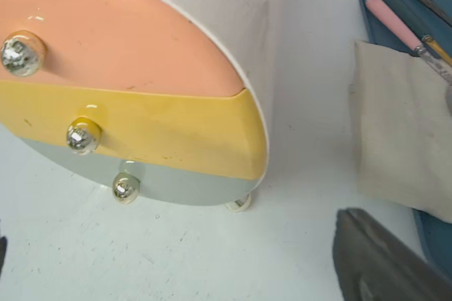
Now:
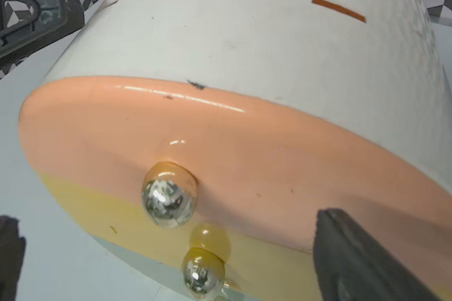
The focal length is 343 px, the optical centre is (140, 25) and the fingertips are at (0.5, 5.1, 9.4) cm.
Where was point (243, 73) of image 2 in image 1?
out of view
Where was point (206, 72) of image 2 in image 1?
out of view
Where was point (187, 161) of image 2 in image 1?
[37, 30]
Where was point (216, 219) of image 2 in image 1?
[74, 80]
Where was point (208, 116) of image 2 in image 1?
out of view
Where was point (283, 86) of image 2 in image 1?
out of view
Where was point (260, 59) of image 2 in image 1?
out of view
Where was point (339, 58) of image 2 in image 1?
out of view
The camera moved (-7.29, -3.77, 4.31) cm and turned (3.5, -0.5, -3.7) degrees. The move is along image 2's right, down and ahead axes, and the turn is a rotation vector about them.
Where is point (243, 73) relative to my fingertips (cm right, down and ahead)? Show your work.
Match in image 1: out of view, so can't triangulate
Depth ≈ 11.5 cm
Right of the camera = (x - centre x) * depth / focal length = (243 - 140) * 11.5 / 343 = 3.5 cm
Down from the camera = (y - centre y) * depth / focal length = (73 - 25) * 11.5 / 343 = 1.6 cm
From the fingertips = (right, down, depth) - fingertips = (3.5, 1.6, 11.5) - (0.5, 5.1, 9.4) = (3.0, -3.5, 2.1) cm
If I closed now, would that point be between the fingertips? no
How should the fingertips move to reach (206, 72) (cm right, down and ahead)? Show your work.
Match in image 1: out of view, so can't triangulate
Depth ≈ 11.8 cm
Right of the camera = (x - centre x) * depth / focal length = (206 - 140) * 11.8 / 343 = 2.3 cm
Down from the camera = (y - centre y) * depth / focal length = (72 - 25) * 11.8 / 343 = 1.6 cm
From the fingertips = (right, down, depth) - fingertips = (2.3, 1.6, 11.8) - (0.5, 5.1, 9.4) = (1.8, -3.5, 2.4) cm
If I closed now, would that point be between the fingertips? no
